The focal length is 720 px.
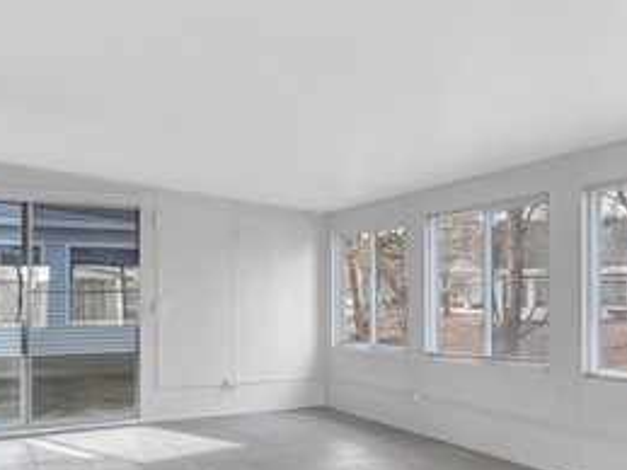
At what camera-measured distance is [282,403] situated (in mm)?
8129

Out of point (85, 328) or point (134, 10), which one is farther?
point (85, 328)

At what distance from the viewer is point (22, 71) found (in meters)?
4.24

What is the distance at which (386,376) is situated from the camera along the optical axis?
7.07 meters

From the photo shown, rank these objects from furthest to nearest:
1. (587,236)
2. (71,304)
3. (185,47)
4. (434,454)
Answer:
(71,304) > (434,454) > (587,236) > (185,47)

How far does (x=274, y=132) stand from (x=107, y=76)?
1149 mm

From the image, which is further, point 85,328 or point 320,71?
point 85,328

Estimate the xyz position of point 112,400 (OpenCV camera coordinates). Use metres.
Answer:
(-1.93, 1.69, 7.72)

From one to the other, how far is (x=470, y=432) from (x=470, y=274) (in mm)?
1321

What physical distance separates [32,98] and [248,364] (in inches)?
157

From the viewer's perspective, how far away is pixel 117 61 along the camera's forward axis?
3845 millimetres

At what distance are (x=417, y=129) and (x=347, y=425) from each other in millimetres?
3560

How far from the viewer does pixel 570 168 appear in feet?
15.8

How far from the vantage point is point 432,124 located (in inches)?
172

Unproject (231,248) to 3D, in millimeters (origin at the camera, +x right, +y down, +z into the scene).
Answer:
(-799, 165, 8010)

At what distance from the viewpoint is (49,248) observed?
7.49m

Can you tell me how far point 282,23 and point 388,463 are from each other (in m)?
3.42

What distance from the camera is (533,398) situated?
16.5 ft

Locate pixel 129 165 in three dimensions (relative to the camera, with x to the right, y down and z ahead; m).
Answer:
(-1.47, -0.55, 6.67)

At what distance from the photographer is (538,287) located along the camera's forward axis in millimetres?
5156

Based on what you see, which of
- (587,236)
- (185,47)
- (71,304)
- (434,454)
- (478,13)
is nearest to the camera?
(478,13)

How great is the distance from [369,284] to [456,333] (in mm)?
1694

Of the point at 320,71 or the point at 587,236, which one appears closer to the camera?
the point at 320,71
